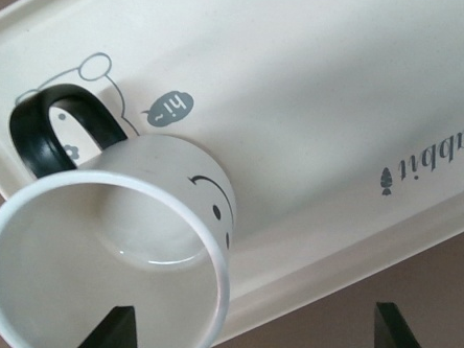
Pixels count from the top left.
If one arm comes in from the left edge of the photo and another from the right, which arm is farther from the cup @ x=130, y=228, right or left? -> right
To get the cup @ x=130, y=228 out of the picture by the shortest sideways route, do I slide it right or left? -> left
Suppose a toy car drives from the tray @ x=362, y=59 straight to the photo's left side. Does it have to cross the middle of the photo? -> yes
